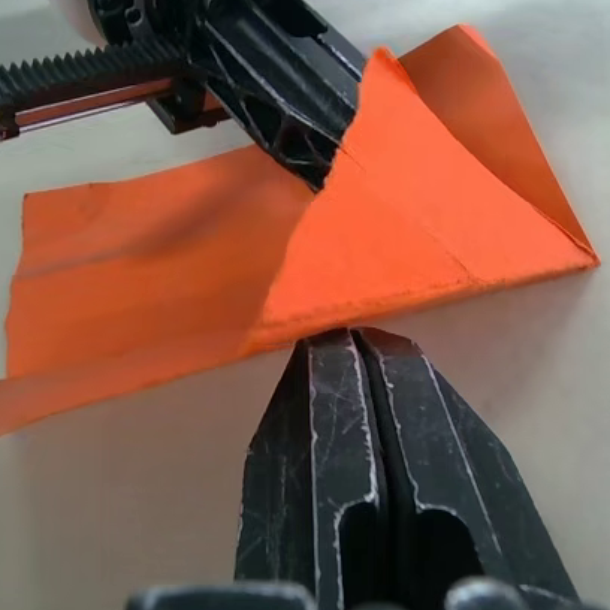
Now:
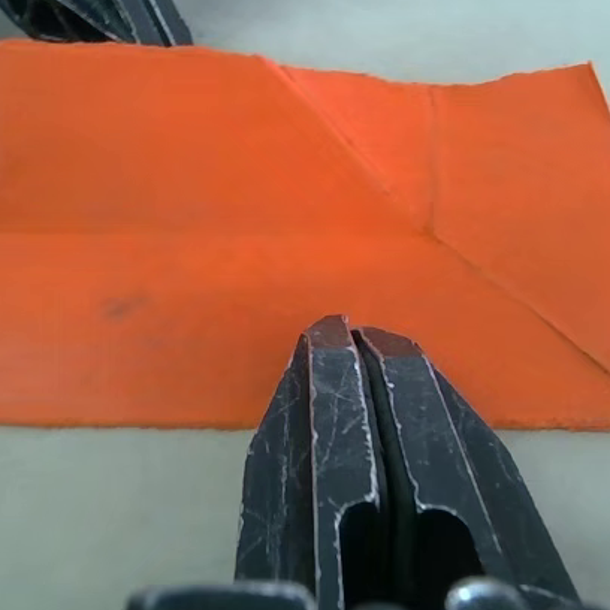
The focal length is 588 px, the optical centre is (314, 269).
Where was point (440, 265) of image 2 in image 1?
[499, 146]
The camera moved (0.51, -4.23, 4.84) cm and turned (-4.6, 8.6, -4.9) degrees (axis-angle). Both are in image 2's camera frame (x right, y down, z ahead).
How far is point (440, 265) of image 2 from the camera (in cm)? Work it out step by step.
In image 1: (499, 146)
Lens distortion: small
Without the rotation = (499, 146) rotated by (4.6, -8.6, 4.9) degrees = (420, 114)
Parallax in y = 114 - 265 = -151 px
Pixels from centre = 114 - 269 = -155 px
Depth = (focal length * move down - pixels from centre * move ahead) / parallax = (588 * (-4.23) - (-155) * 4.84) / (-151) = (-2487.24 - (-750.2)) / (-151) = -1737.04 / (-151) = 11.5 cm
